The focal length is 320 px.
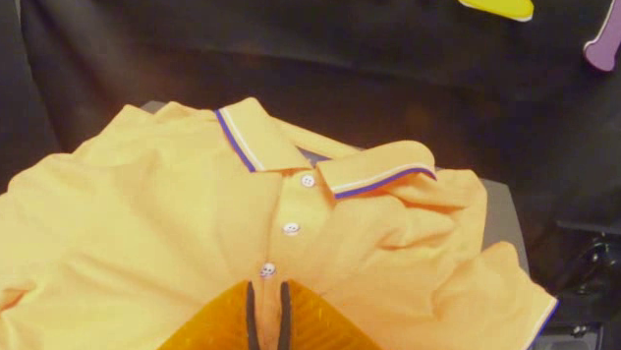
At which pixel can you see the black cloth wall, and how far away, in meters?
(245, 29), 0.524 meters

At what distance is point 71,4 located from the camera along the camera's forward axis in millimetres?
488

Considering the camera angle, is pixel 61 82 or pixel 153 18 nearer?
pixel 153 18

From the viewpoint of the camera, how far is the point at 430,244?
0.18 m

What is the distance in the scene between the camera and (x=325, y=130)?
2.158 feet

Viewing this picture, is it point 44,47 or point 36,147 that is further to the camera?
point 36,147

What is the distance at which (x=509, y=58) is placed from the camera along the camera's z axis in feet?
1.56

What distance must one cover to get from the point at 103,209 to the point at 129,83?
24.41 inches

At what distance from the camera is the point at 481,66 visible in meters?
0.50

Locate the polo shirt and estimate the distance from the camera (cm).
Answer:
(146,245), 15.5 cm

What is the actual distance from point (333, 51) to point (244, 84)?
196 millimetres

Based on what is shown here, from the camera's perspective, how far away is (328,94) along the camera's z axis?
600 millimetres

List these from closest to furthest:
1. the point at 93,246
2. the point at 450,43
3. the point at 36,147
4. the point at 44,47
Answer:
the point at 93,246, the point at 450,43, the point at 44,47, the point at 36,147

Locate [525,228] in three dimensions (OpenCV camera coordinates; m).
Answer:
(0.641, 0.187, 0.761)

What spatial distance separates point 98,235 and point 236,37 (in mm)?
515

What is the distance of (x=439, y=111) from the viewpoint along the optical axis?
58.9 centimetres

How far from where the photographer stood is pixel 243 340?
0.09 meters

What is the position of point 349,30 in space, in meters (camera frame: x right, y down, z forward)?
(0.075, -0.287, 0.500)

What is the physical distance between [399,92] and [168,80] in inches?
19.28
